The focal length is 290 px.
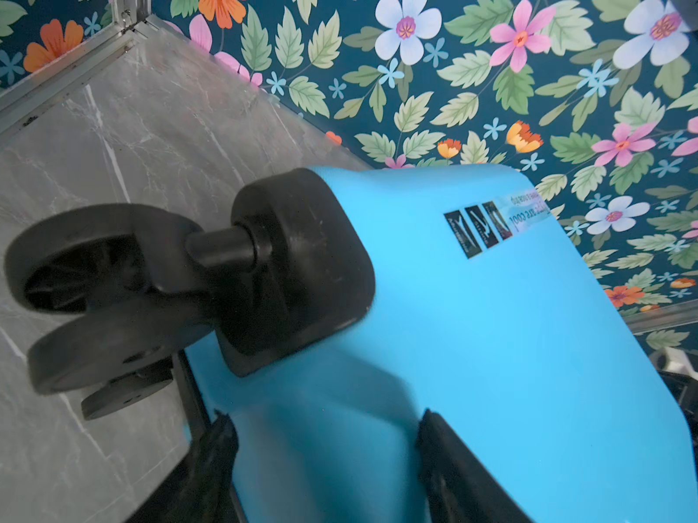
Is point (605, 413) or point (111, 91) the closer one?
point (605, 413)

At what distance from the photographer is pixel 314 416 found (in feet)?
0.30

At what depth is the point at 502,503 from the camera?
0.06 metres

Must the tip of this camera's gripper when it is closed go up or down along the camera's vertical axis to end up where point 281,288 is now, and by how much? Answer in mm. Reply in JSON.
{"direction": "up", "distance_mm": 42}

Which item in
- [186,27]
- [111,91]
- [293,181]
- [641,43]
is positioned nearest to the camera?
[293,181]

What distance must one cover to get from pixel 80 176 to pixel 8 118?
8.7cm

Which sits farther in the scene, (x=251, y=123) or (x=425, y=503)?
(x=251, y=123)

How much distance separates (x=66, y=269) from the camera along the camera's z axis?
0.10m

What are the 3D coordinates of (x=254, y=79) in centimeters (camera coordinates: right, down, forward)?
(-16.0, -28.4, 47.9)

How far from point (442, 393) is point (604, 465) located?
123mm

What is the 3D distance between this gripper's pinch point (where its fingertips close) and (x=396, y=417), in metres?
0.02

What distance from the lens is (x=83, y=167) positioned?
10.94 inches

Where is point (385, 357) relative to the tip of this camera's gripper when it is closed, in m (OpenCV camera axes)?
(0.020, -0.020, 0.010)

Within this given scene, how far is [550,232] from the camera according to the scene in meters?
0.27

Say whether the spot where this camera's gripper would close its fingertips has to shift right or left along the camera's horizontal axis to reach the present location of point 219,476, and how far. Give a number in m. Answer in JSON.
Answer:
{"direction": "left", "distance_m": 0.027}

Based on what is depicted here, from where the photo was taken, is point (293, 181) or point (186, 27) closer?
point (293, 181)

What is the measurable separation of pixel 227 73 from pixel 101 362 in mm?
475

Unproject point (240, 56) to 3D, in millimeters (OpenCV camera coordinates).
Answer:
(-174, -306, 457)

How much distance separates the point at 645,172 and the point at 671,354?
274 mm

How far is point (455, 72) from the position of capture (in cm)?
44.0

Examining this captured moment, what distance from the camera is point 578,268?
27.6 centimetres

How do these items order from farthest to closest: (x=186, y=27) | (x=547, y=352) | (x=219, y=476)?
(x=186, y=27), (x=547, y=352), (x=219, y=476)

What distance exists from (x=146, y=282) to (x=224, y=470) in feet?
0.19

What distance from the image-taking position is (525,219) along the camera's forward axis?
0.25 meters

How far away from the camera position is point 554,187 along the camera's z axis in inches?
21.76

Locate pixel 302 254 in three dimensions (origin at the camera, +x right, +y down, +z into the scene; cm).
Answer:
(-1.8, -0.2, 11.0)

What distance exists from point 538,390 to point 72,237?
0.20 m
